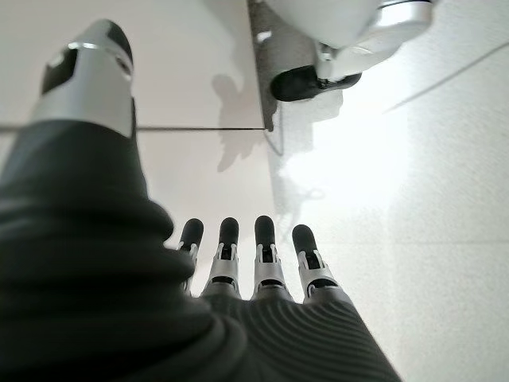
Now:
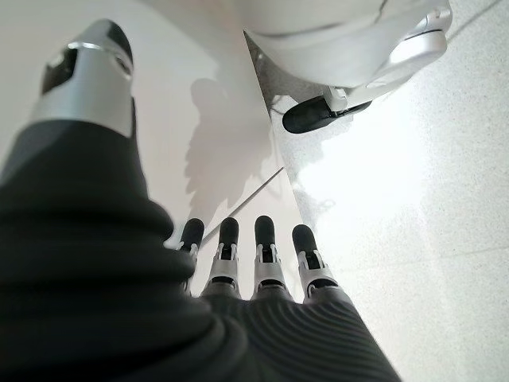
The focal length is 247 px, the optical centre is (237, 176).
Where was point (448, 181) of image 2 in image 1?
[417, 171]
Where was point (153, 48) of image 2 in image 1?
out of view
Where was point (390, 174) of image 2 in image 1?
[365, 157]
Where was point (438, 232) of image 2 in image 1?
[398, 219]
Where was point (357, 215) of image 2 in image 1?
[326, 192]
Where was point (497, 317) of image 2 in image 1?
[437, 307]
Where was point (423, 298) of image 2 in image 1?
[371, 279]
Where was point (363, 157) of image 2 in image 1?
[343, 136]
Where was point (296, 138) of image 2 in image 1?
[283, 110]
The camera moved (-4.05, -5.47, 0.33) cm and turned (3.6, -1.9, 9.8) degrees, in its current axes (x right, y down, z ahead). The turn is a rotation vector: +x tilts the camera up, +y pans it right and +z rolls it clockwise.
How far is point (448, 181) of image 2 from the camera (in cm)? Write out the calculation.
Match in image 1: (417, 171)
Lens distortion: too large to triangulate
Estimated depth ≈ 54.3 cm
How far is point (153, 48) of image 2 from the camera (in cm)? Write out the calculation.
Match in image 1: out of view, so can't triangulate
Estimated depth ≈ 20.2 cm
